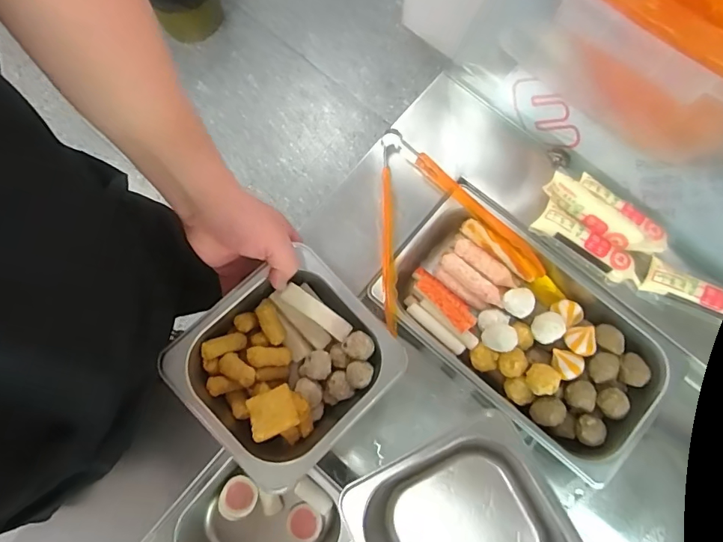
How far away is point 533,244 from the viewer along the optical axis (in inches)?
21.17

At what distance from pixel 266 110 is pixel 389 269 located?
43.13 inches

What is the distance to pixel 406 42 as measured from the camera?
4.871ft

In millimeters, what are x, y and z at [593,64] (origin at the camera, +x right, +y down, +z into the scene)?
(281, -250, 565)

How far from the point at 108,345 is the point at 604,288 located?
0.492m

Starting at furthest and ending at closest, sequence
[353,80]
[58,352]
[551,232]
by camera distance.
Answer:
[353,80] → [551,232] → [58,352]

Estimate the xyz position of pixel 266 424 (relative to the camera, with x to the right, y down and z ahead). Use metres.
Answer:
(-0.083, 0.134, 0.407)

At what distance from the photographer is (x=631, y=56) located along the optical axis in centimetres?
40.8

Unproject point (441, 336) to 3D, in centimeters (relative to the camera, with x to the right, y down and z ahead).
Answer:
(9.5, 7.8, 55.3)

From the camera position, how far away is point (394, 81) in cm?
143.4

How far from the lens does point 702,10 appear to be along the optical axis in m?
0.423

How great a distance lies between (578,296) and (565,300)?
0.016 m

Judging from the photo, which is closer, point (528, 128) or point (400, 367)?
point (400, 367)

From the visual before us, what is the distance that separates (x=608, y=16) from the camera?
39.8 cm

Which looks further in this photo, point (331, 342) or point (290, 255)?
point (331, 342)

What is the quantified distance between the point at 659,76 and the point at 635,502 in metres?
0.477

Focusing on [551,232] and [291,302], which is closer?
[291,302]

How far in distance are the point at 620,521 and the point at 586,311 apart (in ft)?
0.805

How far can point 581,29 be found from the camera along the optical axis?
1.365ft

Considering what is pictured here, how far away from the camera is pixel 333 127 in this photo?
4.650 feet

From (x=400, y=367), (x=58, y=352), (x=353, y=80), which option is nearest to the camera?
(x=58, y=352)

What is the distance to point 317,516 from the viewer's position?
20.87 inches

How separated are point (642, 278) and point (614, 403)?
0.462 feet
